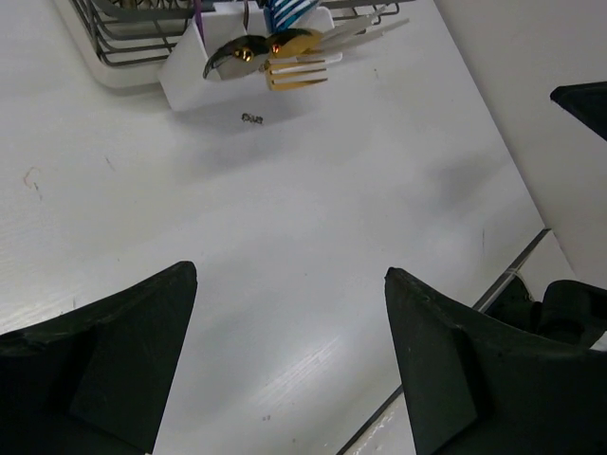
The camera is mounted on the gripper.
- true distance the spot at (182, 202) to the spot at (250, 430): 24.0 centimetres
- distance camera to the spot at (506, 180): 74.5 centimetres
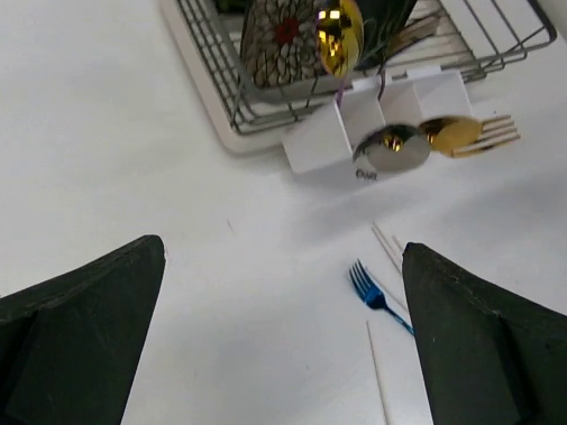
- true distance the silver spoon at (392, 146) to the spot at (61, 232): 27.9 centimetres
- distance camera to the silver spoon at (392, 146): 27.3 centimetres
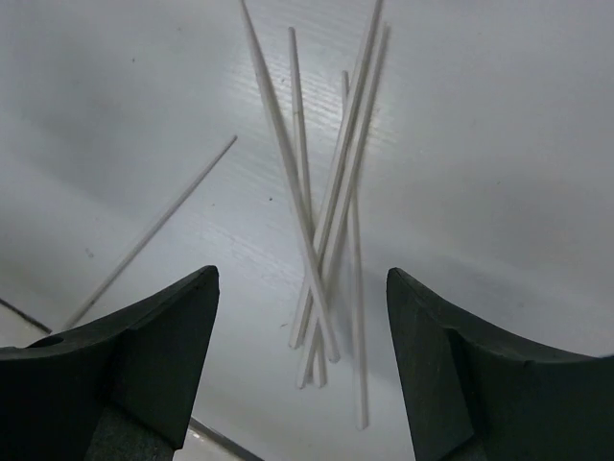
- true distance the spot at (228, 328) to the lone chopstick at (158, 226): 9.0 centimetres
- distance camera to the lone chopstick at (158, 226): 27.1 centimetres
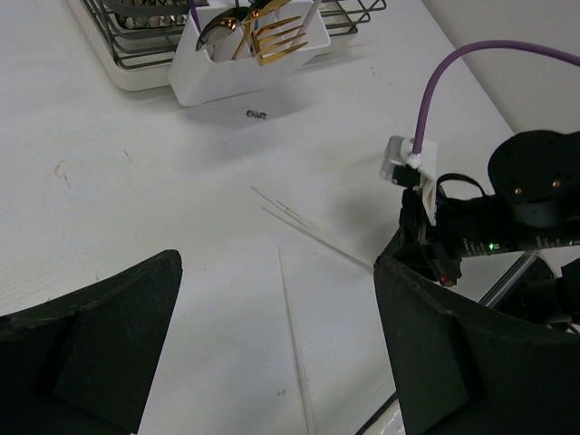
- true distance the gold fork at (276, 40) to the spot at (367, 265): 29.1 centimetres
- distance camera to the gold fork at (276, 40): 29.1 centimetres
